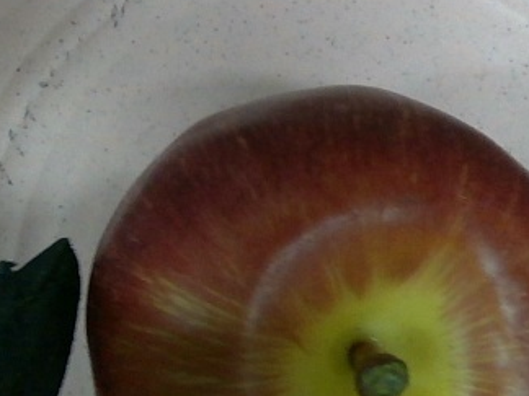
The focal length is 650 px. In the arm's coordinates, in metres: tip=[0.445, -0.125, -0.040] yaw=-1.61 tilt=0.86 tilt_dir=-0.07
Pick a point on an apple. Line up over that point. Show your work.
Apple: pixel (350, 325)
Where the gripper would land: (337, 266)
Error right in the picture ≈ -0.002 m
Error up in the picture ≈ -0.011 m
Picture right, in the arm's axes = (cos(yaw), sin(yaw)) = (cos(-1.61), sin(-1.61)) = (-0.039, -0.999)
Picture up, in the arm's axes = (-sin(yaw), cos(yaw)) = (0.999, -0.039)
Move = error right * picture right + error up * picture up = -0.002 * (-0.039, -0.999) + (-0.011) * (0.999, -0.039) = (-0.011, 0.002) m
Target = tip + move = (0.445, -0.125) + (-0.011, 0.002) = (0.434, -0.123) m
Length of the move = sqrt((-0.011)^2 + 0.002^2) = 0.011 m
Lined up before the move (within 0.02 m)? 0.011 < 0.02, so yes
